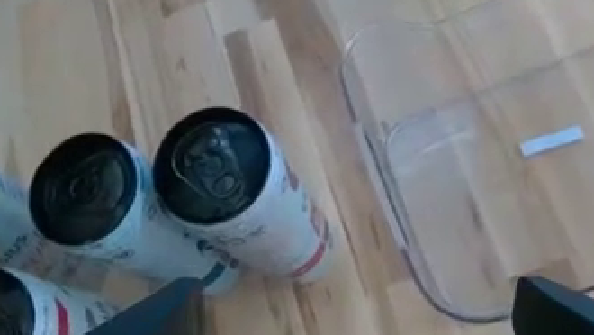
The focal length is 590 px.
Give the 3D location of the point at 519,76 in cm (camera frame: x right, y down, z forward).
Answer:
(15.4, -6.2, 40.2)

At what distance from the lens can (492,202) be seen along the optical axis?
1.232 ft

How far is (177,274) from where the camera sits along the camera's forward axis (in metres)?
0.331

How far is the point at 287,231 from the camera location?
0.954 ft

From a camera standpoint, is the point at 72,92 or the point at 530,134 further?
the point at 72,92

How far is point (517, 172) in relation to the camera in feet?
1.244

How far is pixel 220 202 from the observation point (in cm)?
24.9

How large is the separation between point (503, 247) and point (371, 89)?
5.72 inches

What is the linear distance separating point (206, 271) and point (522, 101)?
0.239 m

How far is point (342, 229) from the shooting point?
39.3 centimetres

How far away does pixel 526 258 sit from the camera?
35.8 centimetres

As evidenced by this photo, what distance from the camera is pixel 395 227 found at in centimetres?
38.5

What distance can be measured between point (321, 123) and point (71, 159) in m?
0.196

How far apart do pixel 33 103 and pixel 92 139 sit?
254 millimetres

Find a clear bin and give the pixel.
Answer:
[589, 146]

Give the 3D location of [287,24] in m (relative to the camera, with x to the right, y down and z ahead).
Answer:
(-0.007, -0.111, 0.462)

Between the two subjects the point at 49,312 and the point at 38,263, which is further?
the point at 38,263

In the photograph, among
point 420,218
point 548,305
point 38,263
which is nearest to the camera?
point 548,305
